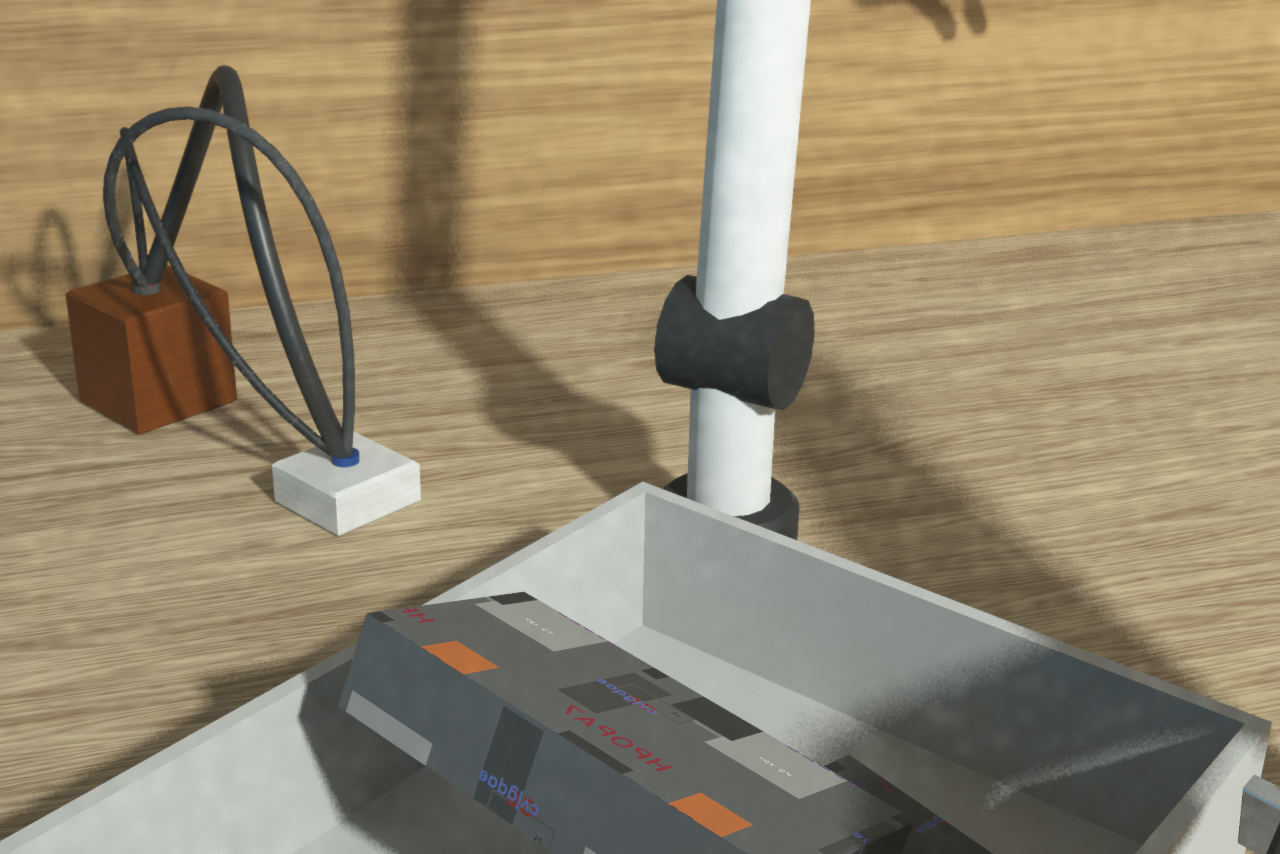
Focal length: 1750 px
Is the spot at (527,493) farther from the camera than the spot at (365,158)? Format: JSON Answer: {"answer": false}
Is the spot at (361,475) farther from the camera than the spot at (940,247)? Format: JSON Answer: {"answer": false}
Is the spot at (1262,848) farther from the camera than the spot at (14,119)? Format: JSON Answer: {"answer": false}
If you measured straight from the spot at (1262,848) to the spot at (940,247) with a ruler, what would you get? Give it in cm. Roughly is fine. Format: JSON Answer: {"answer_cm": 95}
